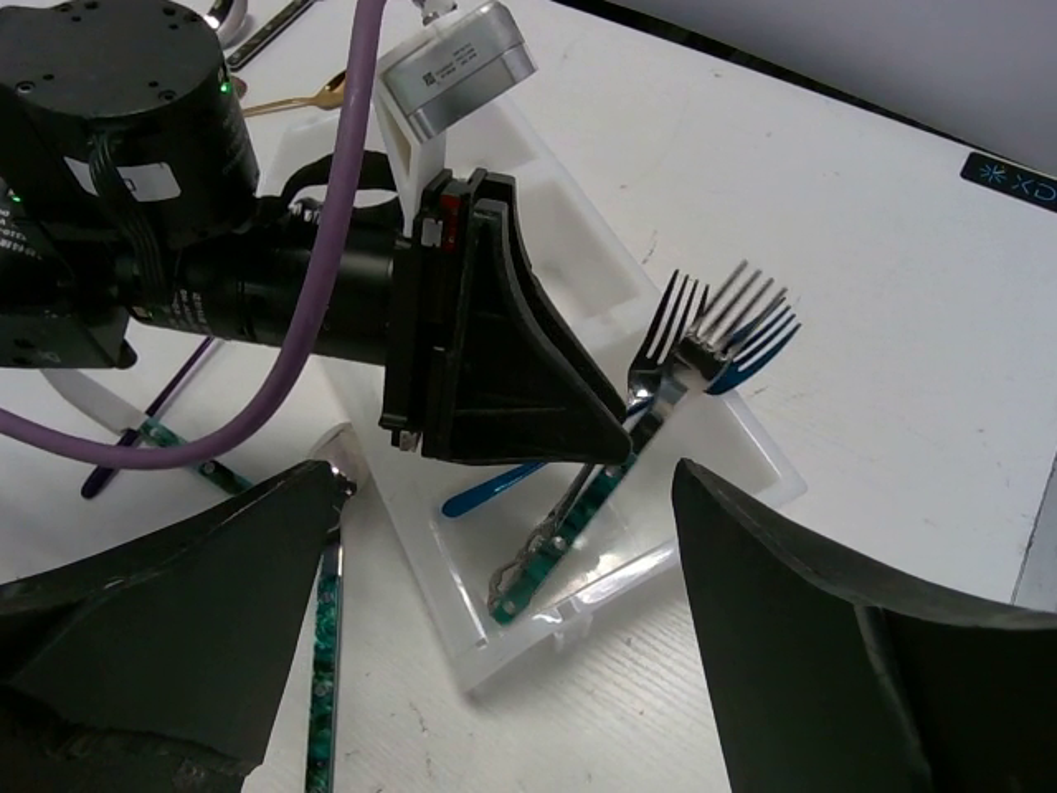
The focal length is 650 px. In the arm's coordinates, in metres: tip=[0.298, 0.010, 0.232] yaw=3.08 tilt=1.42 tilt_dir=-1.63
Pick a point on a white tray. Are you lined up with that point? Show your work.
White tray: pixel (469, 641)
Where the gripper would land if it went straight down: (524, 619)
Gap right in the picture ~ -0.027 m
Gap up in the picture ~ -0.005 m
Picture right, in the arm's axes = (cos(yaw), sin(yaw)) = (cos(3.08), sin(3.08)) = (-0.998, 0.062)
Picture up, in the arm's axes = (-sin(yaw), cos(yaw)) = (-0.062, -0.998)
Move = gap right * picture right + gap up * picture up = -0.027 * (-0.998, 0.062) + (-0.005) * (-0.062, -0.998) = (0.027, 0.003) m
Goal = tip + move = (0.298, 0.010) + (0.027, 0.003) = (0.325, 0.013) m
Distance to move = sqrt(0.027**2 + 0.003**2) = 0.027 m
Lined up (within 0.02 m)? 0.027 >= 0.02, so no
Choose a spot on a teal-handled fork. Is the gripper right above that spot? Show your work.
Teal-handled fork: pixel (570, 536)
Where the gripper would land if it went straight down: (524, 619)
Gap right in the picture ~ 0.022 m
Gap up in the picture ~ 0.045 m
Picture right, in the arm's axes = (cos(yaw), sin(yaw)) = (cos(3.08), sin(3.08)) = (-0.998, 0.062)
Picture up, in the arm's axes = (-sin(yaw), cos(yaw)) = (-0.062, -0.998)
Move = gap right * picture right + gap up * picture up = 0.022 * (-0.998, 0.062) + 0.045 * (-0.062, -0.998) = (-0.025, -0.044) m
Goal = tip + move = (0.298, 0.010) + (-0.025, -0.044) = (0.273, -0.034) m
Distance to move = sqrt((-0.025)**2 + (-0.044)**2) = 0.051 m
Lined up (within 0.02 m)? 0.051 >= 0.02, so no
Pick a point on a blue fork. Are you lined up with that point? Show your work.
Blue fork: pixel (497, 483)
Where the gripper would land if it went straight down: (524, 619)
Gap right in the picture ~ -0.017 m
Gap up in the picture ~ 0.087 m
Picture right, in the arm's axes = (cos(yaw), sin(yaw)) = (cos(3.08), sin(3.08)) = (-0.998, 0.062)
Picture up, in the arm's axes = (-sin(yaw), cos(yaw)) = (-0.062, -0.998)
Move = gap right * picture right + gap up * picture up = -0.017 * (-0.998, 0.062) + 0.087 * (-0.062, -0.998) = (0.012, -0.088) m
Goal = tip + move = (0.298, 0.010) + (0.012, -0.088) = (0.310, -0.078) m
Distance to move = sqrt(0.012**2 + (-0.088)**2) = 0.089 m
Lined up (within 0.02 m)? 0.089 >= 0.02, so no
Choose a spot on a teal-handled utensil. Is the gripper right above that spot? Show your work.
Teal-handled utensil: pixel (326, 663)
Where the gripper would land if it went straight down: (524, 619)
Gap right in the picture ~ -0.105 m
Gap up in the picture ~ -0.009 m
Picture right, in the arm's axes = (cos(yaw), sin(yaw)) = (cos(3.08), sin(3.08)) = (-0.998, 0.062)
Picture up, in the arm's axes = (-sin(yaw), cos(yaw)) = (-0.062, -0.998)
Move = gap right * picture right + gap up * picture up = -0.105 * (-0.998, 0.062) + (-0.009) * (-0.062, -0.998) = (0.105, 0.002) m
Goal = tip + move = (0.298, 0.010) + (0.105, 0.002) = (0.403, 0.012) m
Distance to move = sqrt(0.105**2 + 0.002**2) = 0.105 m
Lined up (within 0.02 m)? 0.105 >= 0.02, so no
